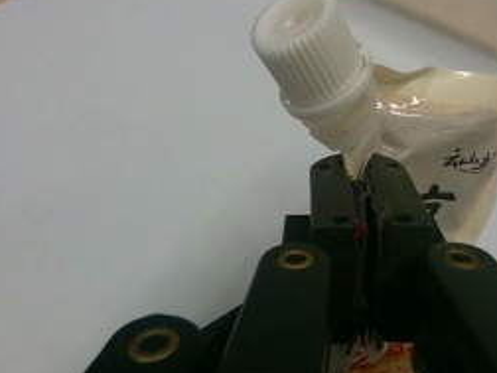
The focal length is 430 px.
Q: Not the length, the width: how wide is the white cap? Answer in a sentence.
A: My estimate is 22 millimetres.
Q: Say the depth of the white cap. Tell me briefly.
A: Estimated at 89 millimetres.
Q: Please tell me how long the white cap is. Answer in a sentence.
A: I'd say 42 millimetres.
